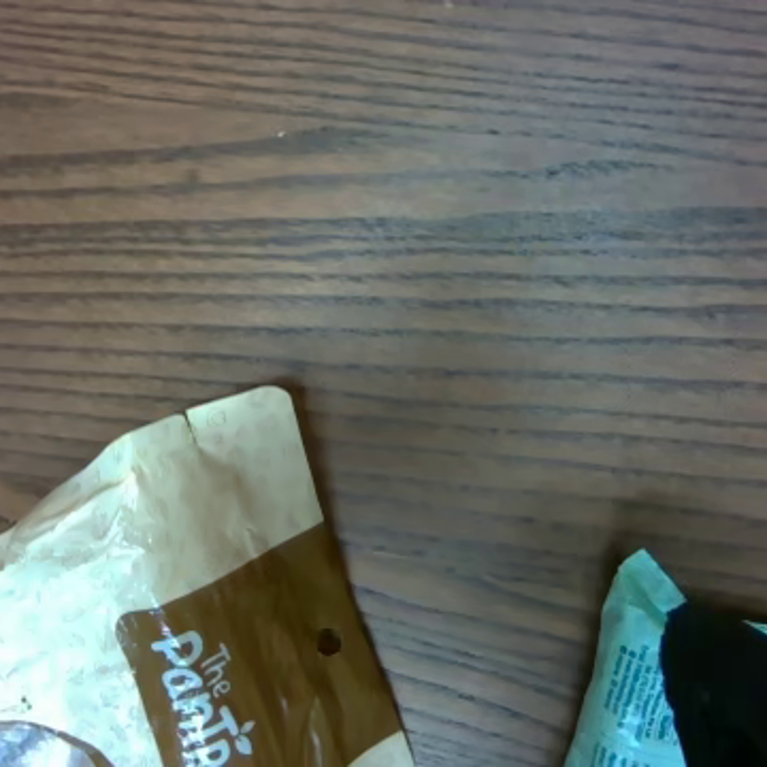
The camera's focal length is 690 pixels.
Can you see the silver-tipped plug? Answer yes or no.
No
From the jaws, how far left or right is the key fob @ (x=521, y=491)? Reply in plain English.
This photo doesn't show any key fob.
